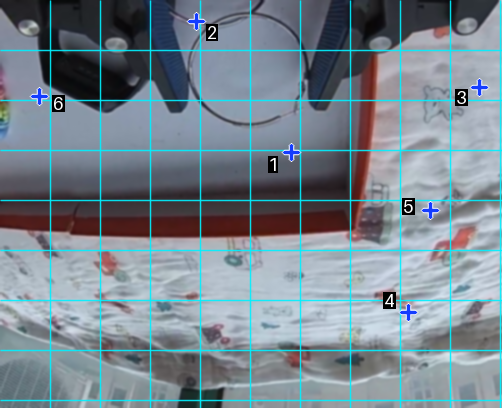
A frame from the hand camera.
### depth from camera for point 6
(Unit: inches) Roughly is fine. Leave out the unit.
6

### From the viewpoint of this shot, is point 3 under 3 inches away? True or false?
false

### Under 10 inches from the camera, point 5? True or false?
true

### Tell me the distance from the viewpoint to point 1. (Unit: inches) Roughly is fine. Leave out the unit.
6

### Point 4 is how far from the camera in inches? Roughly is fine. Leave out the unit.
10

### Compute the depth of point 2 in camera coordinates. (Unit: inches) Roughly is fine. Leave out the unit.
5

